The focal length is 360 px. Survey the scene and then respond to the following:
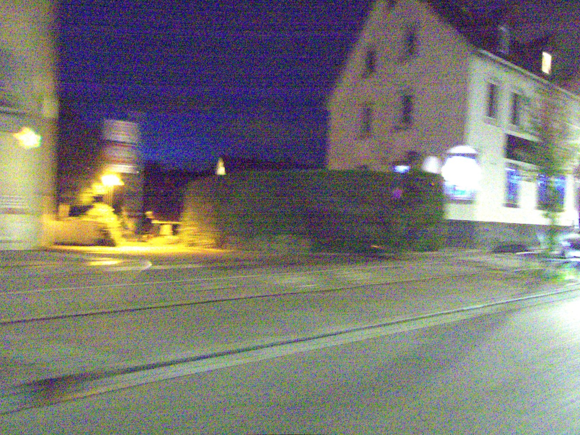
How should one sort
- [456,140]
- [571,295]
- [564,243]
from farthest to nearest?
[456,140]
[564,243]
[571,295]

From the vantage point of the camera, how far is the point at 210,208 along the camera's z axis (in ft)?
51.6

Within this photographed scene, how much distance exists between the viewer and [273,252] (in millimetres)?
11333

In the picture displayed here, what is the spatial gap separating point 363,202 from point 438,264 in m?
3.02

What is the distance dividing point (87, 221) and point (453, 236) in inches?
702

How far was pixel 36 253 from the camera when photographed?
8.80 metres

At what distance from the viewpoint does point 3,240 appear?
373 inches

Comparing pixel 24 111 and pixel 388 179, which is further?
pixel 388 179

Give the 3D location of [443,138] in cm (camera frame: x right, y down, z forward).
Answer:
(628, -310, 1460)

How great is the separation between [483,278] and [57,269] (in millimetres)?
9125

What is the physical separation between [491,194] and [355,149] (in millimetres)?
7073

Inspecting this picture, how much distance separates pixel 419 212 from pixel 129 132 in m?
9.55

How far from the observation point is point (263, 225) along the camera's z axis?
12.8 metres

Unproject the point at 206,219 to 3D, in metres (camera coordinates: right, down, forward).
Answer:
(-3.84, 0.07, 16.36)

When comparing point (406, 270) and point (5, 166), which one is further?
point (5, 166)

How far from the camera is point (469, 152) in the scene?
14329 mm

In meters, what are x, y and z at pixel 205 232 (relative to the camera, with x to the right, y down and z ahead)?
(-3.90, 0.65, 16.54)

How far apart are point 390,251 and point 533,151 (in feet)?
15.9

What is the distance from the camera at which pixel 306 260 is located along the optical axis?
9.58m

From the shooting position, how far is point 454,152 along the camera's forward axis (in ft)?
47.5

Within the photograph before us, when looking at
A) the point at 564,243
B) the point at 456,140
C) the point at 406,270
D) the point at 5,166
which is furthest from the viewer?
the point at 456,140

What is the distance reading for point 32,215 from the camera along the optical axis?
35.5ft

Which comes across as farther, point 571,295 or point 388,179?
point 388,179
